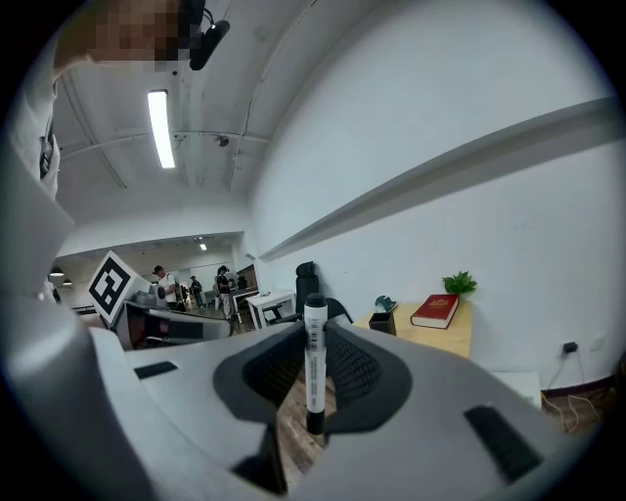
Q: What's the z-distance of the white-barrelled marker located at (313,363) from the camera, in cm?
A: 10.3
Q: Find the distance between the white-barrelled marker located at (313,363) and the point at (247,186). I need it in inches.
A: 149.9
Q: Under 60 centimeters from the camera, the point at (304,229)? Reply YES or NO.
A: NO.
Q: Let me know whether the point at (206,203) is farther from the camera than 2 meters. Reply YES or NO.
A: YES.
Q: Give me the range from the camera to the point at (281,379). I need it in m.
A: 0.073
